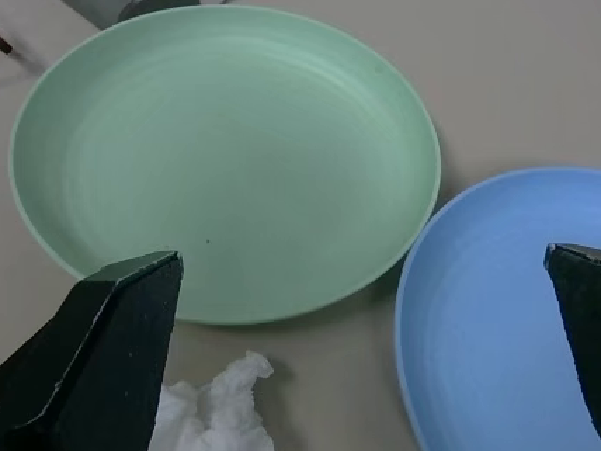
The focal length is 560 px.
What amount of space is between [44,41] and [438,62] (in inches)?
8.92

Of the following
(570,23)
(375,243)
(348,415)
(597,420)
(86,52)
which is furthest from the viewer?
(570,23)

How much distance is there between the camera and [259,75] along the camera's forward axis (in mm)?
294

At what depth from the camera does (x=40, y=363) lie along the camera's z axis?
0.064 metres

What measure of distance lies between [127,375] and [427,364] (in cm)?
15.0

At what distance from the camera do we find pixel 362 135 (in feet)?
0.903

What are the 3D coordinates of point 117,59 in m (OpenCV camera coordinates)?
(-0.093, -0.084, 0.277)

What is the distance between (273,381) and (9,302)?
0.352ft

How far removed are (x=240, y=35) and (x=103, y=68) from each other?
76 mm

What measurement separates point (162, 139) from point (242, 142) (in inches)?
1.50

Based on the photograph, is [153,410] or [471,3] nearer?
[153,410]

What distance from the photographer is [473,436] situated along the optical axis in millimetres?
197

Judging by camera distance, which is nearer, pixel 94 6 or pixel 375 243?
pixel 375 243

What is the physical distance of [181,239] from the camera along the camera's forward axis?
0.231 meters

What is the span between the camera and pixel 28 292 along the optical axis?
21.7 centimetres

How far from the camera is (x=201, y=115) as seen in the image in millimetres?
274

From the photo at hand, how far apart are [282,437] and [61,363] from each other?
144 millimetres

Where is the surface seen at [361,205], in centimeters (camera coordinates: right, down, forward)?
(2.8, -0.9, 25.0)

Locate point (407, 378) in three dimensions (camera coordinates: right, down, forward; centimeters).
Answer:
(3.7, 5.3, 19.2)

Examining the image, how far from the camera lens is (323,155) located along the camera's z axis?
10.56 inches

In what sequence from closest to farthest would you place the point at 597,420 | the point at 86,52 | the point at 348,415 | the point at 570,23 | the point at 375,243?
1. the point at 597,420
2. the point at 348,415
3. the point at 375,243
4. the point at 86,52
5. the point at 570,23

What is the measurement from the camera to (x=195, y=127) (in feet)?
0.887
